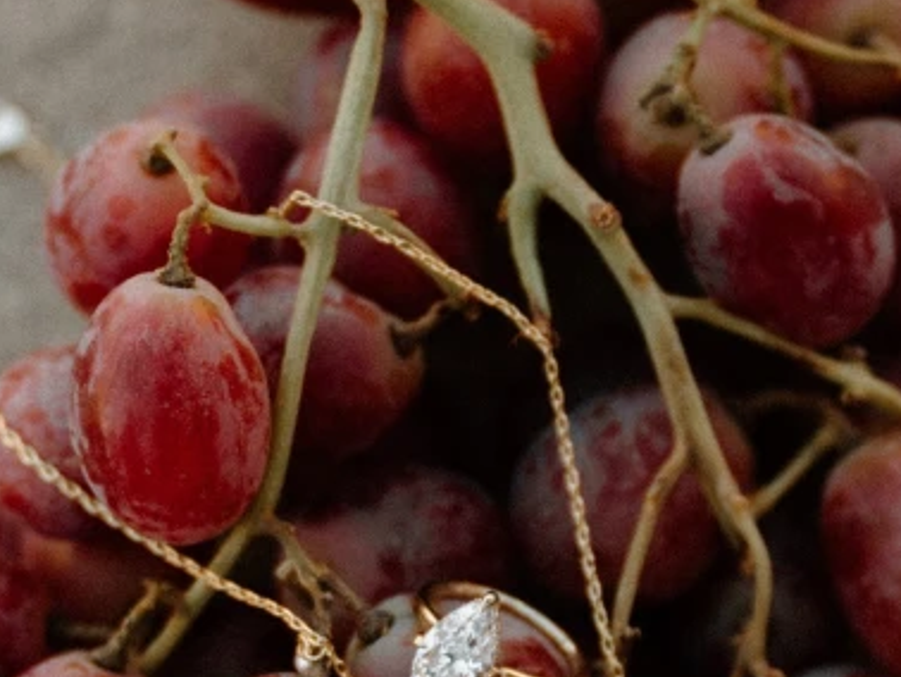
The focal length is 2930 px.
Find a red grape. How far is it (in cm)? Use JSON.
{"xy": [170, 408], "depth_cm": 25.9}
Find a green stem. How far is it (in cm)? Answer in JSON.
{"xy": [308, 284], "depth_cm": 27.0}
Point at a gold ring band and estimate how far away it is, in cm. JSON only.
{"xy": [516, 611], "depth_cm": 27.2}
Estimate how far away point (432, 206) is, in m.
0.299
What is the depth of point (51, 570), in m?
0.300
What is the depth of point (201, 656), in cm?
29.1
